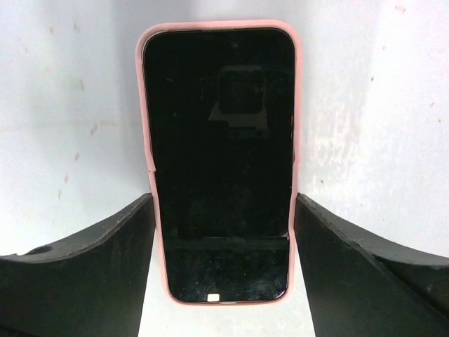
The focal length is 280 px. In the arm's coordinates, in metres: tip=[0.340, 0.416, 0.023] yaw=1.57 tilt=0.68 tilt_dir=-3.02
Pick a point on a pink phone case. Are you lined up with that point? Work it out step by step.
Pink phone case: pixel (148, 140)
Spot straight below the gripper: (222, 198)
Gap right in the picture ~ -0.038 m
Gap up in the picture ~ 0.031 m
Picture right, in the arm's axes = (cos(yaw), sin(yaw)) = (cos(1.57), sin(1.57)) = (0.001, 1.000)
Picture up, in the arm's axes = (-sin(yaw), cos(yaw)) = (-1.000, 0.001)
Move = gap right * picture right + gap up * picture up = -0.038 * (0.001, 1.000) + 0.031 * (-1.000, 0.001) = (-0.031, -0.038) m
Target = tip + move = (0.340, 0.416) + (-0.031, -0.038) = (0.309, 0.378) m
Distance to move = sqrt((-0.031)**2 + (-0.038)**2) = 0.049 m
Lined up (within 0.02 m)? 0.049 >= 0.02, so no
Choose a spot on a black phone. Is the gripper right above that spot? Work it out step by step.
Black phone: pixel (219, 140)
Spot straight below the gripper: (222, 198)
Gap right in the picture ~ -0.001 m
Gap up in the picture ~ 0.031 m
Picture right, in the arm's axes = (cos(yaw), sin(yaw)) = (cos(1.57), sin(1.57)) = (0.001, 1.000)
Picture up, in the arm's axes = (-sin(yaw), cos(yaw)) = (-1.000, 0.001)
Move = gap right * picture right + gap up * picture up = -0.001 * (0.001, 1.000) + 0.031 * (-1.000, 0.001) = (-0.031, -0.001) m
Target = tip + move = (0.340, 0.416) + (-0.031, -0.001) = (0.309, 0.415) m
Distance to move = sqrt((-0.031)**2 + (-0.001)**2) = 0.031 m
Lined up (within 0.02 m)? 0.031 >= 0.02, so no
